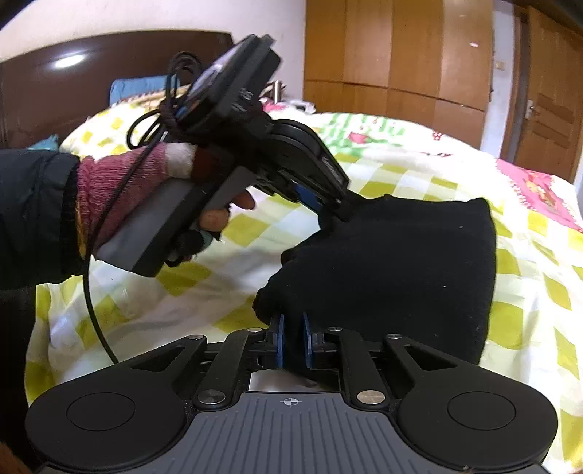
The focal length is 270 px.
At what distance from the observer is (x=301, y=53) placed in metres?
2.033

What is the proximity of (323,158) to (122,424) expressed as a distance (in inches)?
7.78

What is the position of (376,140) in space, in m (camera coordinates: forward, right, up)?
(0.798, 0.269, 0.360)

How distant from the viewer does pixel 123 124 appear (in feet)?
2.629

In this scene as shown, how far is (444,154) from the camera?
68.3cm

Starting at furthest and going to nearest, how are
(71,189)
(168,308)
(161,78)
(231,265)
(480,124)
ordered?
(480,124) → (161,78) → (231,265) → (168,308) → (71,189)

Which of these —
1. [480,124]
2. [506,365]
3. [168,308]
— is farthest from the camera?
[480,124]

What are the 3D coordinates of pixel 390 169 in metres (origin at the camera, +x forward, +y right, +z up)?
(0.517, 0.200, 0.170)

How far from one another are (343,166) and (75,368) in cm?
55.5

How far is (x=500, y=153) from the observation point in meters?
1.920

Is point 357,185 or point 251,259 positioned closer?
point 251,259

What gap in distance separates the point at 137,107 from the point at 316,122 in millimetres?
717

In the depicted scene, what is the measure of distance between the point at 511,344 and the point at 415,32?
232.6 cm

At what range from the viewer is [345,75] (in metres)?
1.971

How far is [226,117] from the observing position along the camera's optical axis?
0.505ft

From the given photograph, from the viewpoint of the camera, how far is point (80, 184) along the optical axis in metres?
0.144

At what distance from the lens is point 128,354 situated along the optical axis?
189 mm

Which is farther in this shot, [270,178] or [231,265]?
[231,265]

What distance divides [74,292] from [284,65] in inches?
94.42

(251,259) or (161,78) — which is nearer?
(251,259)

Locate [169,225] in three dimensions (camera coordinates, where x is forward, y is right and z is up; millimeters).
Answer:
(180, -88, 19)

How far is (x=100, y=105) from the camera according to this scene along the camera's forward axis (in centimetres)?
85.5

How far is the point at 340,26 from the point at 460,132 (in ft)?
4.465
